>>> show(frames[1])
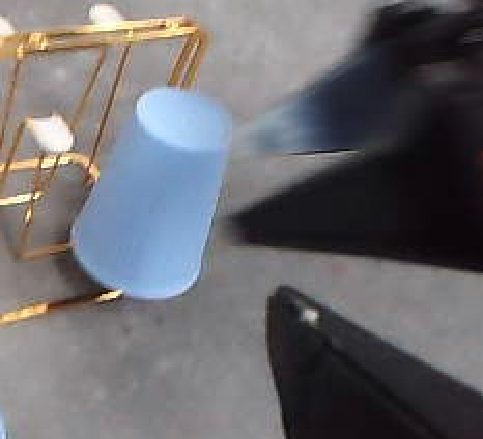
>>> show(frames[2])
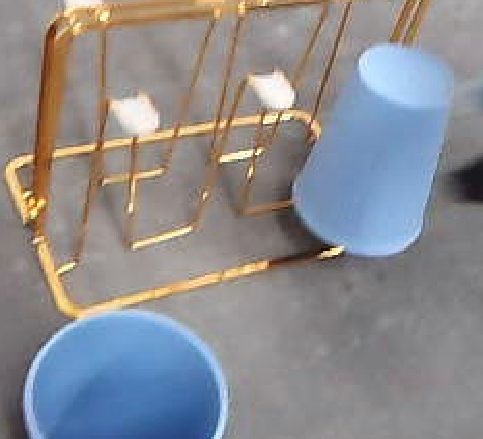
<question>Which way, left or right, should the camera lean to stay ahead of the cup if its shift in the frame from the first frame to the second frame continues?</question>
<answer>right</answer>
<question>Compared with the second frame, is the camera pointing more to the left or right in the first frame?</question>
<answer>right</answer>
